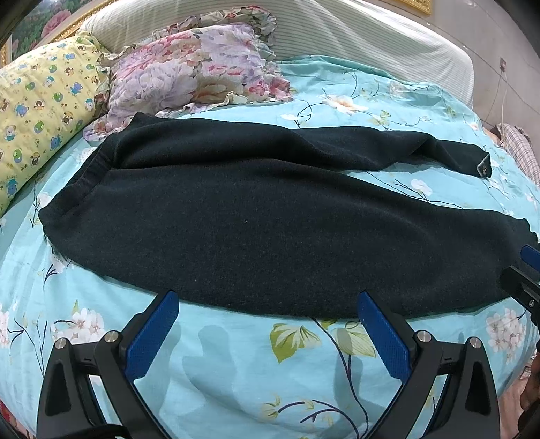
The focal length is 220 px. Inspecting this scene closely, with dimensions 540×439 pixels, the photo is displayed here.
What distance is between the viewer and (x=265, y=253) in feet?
0.52

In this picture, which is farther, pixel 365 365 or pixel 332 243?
pixel 332 243

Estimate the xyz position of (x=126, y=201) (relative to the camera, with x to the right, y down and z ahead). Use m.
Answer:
(-0.152, -0.021, 0.193)

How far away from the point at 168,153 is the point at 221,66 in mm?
268

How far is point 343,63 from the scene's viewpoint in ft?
1.48

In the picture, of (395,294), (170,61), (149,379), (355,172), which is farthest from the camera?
(170,61)

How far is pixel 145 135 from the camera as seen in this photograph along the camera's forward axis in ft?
0.77

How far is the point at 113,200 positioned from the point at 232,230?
0.15 metres

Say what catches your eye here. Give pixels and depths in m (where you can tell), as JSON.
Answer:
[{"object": "turquoise floral sheet", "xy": [237, 371], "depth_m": 0.103}, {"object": "yellow cartoon-print pillow", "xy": [35, 112]}, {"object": "pink floral pillow", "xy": [188, 71], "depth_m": 0.339}]

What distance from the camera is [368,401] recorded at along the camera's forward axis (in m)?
0.09

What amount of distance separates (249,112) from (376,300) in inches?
14.29

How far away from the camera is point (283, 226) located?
0.17 m

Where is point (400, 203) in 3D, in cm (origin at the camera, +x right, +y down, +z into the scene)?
(13.6, -1.8, 19.5)

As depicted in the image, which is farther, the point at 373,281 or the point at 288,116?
the point at 288,116

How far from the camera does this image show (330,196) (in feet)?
0.66

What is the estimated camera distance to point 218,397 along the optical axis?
0.294 feet

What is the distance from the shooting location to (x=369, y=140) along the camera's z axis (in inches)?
10.04

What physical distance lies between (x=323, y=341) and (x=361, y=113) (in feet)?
1.45
